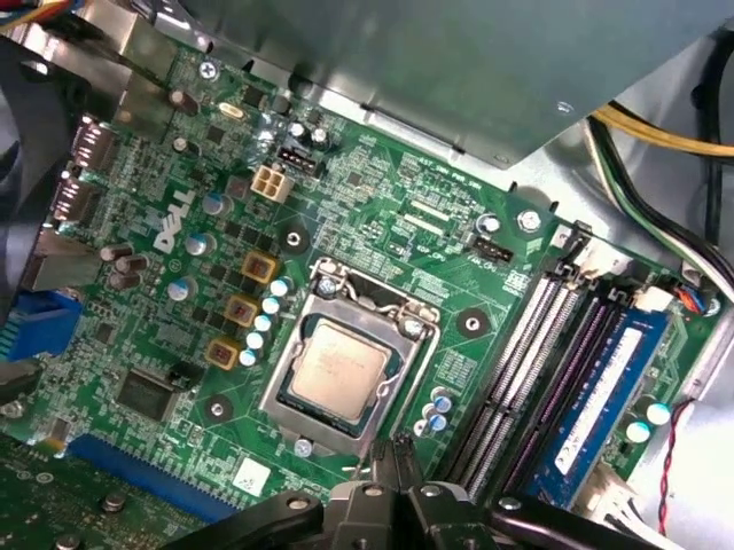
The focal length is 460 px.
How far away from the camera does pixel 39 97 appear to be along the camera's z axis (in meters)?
0.111

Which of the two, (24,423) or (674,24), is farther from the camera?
(24,423)

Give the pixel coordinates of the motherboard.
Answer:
(344, 195)

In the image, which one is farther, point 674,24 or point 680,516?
point 680,516

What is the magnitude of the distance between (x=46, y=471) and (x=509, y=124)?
0.641ft

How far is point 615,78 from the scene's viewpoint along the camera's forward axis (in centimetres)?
8.1

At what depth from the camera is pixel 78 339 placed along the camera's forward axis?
18.3 cm

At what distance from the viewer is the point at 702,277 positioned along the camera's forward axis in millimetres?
163

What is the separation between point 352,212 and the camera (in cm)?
17.3

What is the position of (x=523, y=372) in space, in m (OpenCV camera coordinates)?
(0.058, 0.034, 0.167)

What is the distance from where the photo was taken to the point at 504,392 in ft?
0.549

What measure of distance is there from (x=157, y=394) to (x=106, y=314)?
3.9cm

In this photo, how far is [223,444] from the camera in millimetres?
182

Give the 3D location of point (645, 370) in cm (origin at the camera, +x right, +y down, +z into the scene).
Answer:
(8.6, 2.8, 13.8)

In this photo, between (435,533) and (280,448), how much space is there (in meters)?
0.108

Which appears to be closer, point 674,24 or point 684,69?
point 674,24

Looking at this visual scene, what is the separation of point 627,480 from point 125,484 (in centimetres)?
19.5

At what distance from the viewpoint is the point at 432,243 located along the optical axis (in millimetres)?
171
